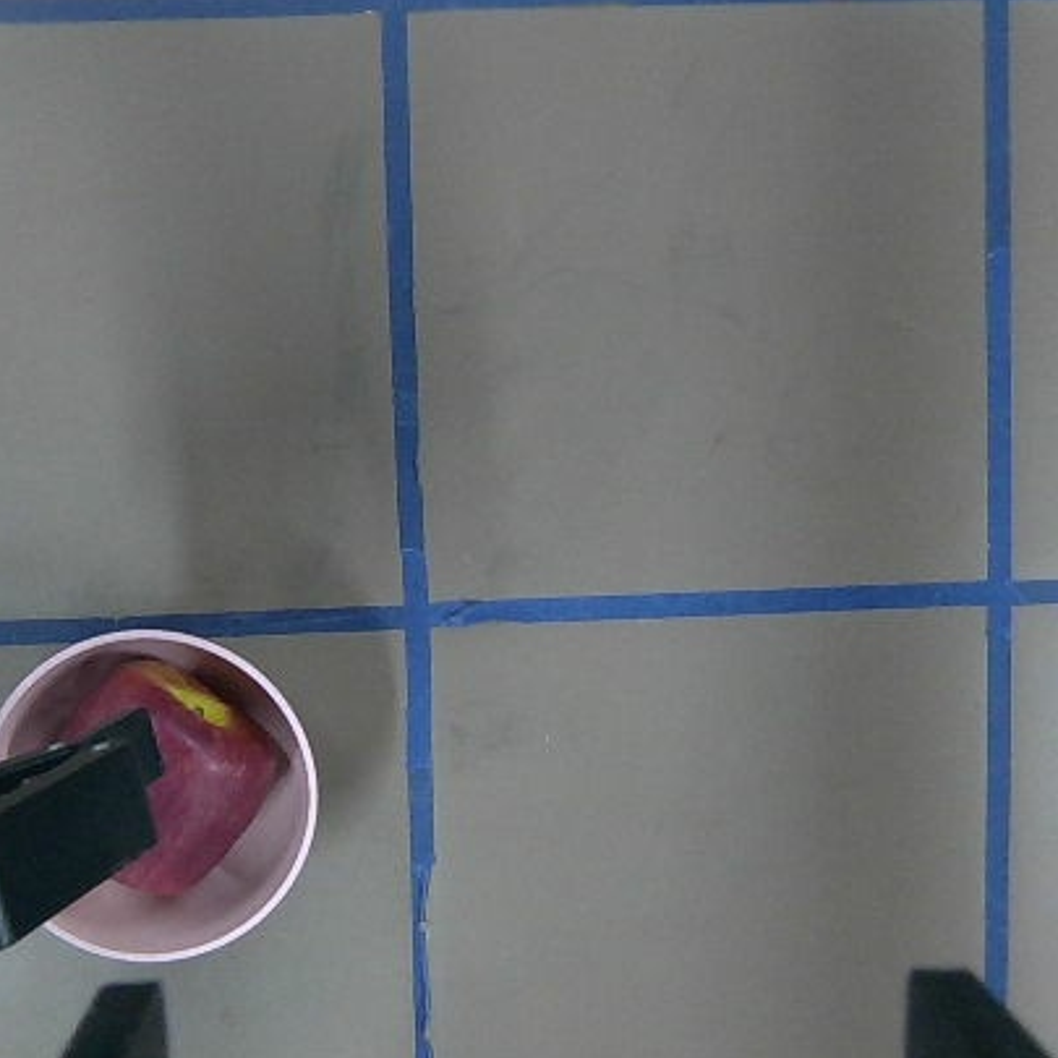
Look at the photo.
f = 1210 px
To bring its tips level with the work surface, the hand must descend 12.7 inches.
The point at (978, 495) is 0.0 inches above the work surface.
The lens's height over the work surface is 18.8 inches.
